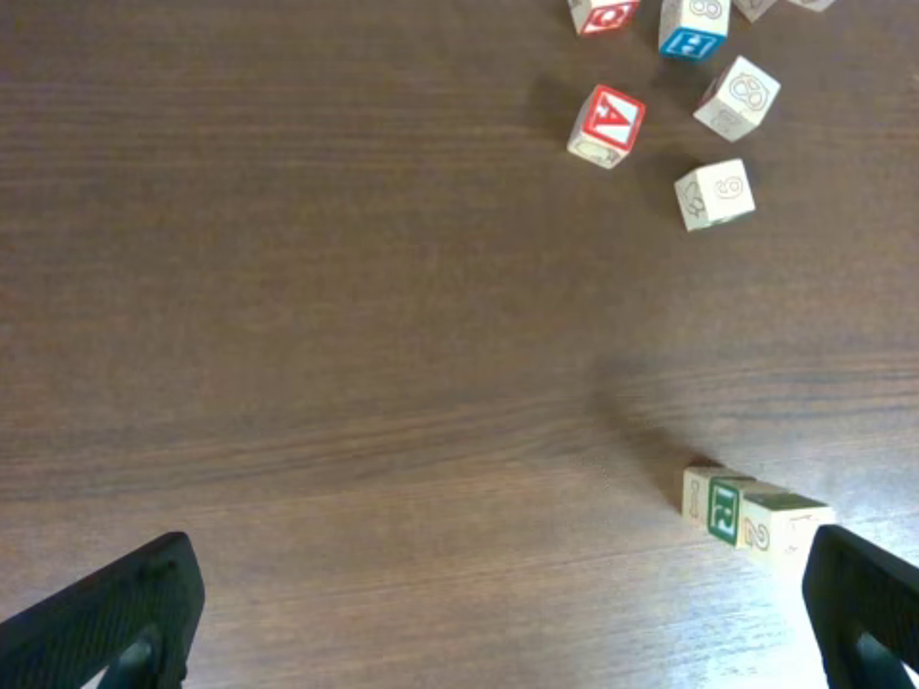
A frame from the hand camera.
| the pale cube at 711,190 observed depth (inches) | 14 |
